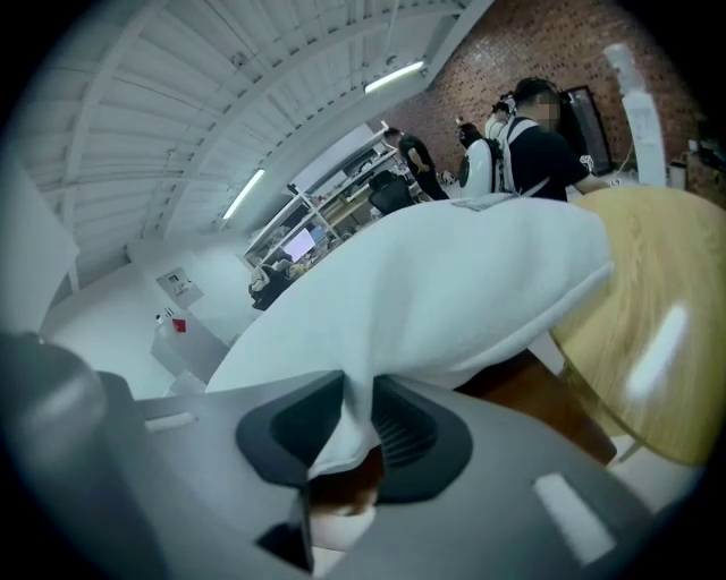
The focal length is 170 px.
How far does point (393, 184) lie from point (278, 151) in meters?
2.590

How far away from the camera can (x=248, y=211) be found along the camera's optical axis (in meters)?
3.663

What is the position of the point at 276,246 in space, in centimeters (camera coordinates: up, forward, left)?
(88.9, 337.1, 176.3)

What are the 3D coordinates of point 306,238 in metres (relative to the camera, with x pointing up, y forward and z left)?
(0.888, 2.915, 0.939)

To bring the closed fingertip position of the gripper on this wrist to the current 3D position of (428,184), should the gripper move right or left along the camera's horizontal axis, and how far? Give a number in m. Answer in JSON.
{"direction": "right", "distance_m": 0.986}

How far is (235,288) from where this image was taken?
2.846 m

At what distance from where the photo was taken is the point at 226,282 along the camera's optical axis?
2.711 meters

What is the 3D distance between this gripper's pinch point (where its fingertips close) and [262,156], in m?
4.027

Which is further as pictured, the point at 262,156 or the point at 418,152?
the point at 262,156

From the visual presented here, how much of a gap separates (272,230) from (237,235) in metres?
1.150

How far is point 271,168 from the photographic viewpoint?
304.3 cm

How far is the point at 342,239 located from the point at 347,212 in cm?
53.7

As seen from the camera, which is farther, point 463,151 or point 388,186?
point 463,151

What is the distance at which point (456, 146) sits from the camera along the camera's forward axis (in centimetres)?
334.0

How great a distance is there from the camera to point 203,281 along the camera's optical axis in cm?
224.1

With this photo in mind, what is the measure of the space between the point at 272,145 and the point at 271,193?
1.218m

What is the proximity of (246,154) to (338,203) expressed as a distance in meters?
1.884

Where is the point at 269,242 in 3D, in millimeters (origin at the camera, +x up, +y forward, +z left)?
(1163, 4028, 2308)

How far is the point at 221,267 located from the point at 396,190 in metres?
3.343

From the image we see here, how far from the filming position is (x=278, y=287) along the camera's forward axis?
2.003 m

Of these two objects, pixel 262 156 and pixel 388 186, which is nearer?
pixel 388 186

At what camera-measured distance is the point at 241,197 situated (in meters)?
2.486

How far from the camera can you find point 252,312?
113.16 inches

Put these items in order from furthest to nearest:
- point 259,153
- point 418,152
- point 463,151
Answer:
point 463,151, point 259,153, point 418,152

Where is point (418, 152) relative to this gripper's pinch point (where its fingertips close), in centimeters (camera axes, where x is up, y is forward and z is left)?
(180.9, 170.4, -75.7)

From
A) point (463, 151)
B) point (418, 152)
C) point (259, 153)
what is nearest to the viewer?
point (418, 152)
